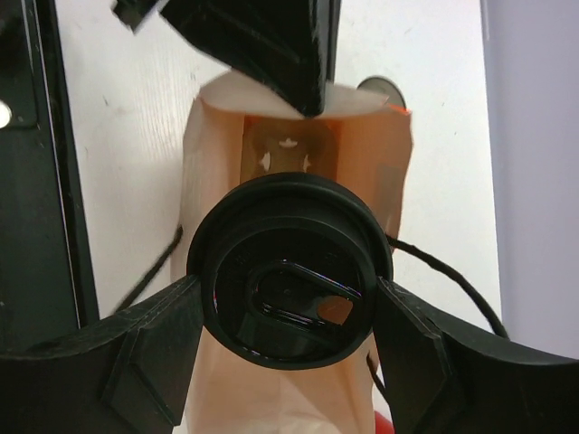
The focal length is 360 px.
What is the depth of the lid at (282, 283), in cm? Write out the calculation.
Actual span ≈ 8.3 cm
Edges: (251, 361), (324, 179)
Span in pixels = √((324 − 251)² + (361 − 179)²) = 196 px
Depth = focal length × actual span ÷ span in pixels = 360 × 8.3 ÷ 196 = 15.2 cm
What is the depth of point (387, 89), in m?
0.47
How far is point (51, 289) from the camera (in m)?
0.38
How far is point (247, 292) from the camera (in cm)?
14.1
